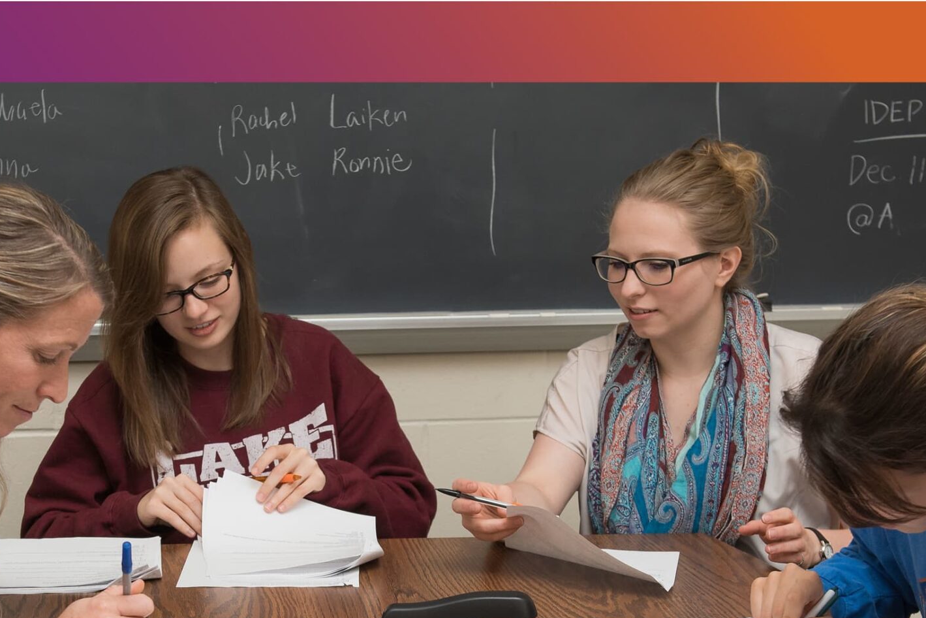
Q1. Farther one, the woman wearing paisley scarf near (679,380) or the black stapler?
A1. the woman wearing paisley scarf

